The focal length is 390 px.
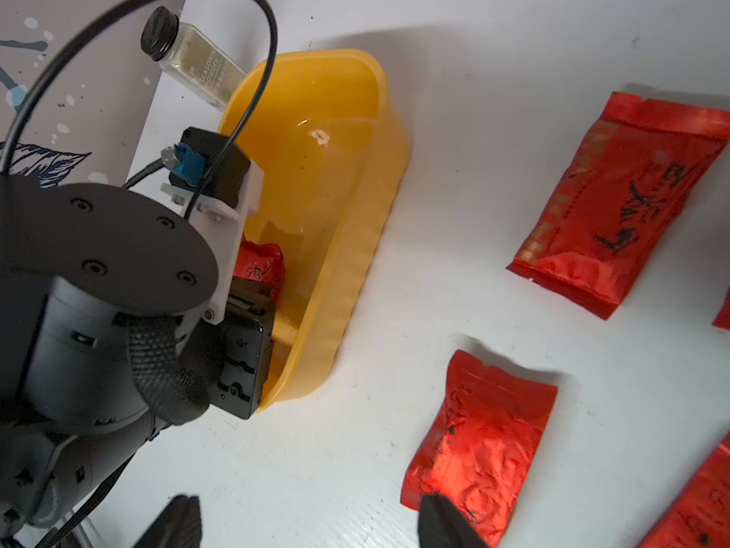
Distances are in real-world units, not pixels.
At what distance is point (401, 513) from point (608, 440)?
123mm

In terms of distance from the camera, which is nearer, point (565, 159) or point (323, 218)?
point (565, 159)

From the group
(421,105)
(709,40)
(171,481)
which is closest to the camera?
(709,40)

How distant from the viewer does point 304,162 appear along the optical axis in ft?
1.17

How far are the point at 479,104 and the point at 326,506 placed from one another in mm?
285

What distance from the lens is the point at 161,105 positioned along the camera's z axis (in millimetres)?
523

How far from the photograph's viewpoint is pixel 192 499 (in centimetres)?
8.9

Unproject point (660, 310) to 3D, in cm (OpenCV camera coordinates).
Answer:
(14.3, 1.8, 21.9)

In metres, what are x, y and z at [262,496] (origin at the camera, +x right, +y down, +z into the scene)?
(-0.084, 0.168, 0.301)

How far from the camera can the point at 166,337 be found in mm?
108

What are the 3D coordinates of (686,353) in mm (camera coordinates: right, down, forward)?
(149, 36, 210)

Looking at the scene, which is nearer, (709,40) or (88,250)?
(88,250)

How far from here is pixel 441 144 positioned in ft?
0.97

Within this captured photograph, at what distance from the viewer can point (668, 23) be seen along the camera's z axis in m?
0.25

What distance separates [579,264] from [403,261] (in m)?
0.11

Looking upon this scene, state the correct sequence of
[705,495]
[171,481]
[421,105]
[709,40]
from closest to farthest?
[705,495] < [709,40] < [421,105] < [171,481]

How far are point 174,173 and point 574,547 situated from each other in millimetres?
274

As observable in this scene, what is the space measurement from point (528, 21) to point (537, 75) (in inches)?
1.57

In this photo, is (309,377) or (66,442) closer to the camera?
(66,442)

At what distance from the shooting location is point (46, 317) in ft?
0.31

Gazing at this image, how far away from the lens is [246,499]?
12.09 inches

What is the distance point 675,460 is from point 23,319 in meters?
0.27

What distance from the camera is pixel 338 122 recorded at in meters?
0.34
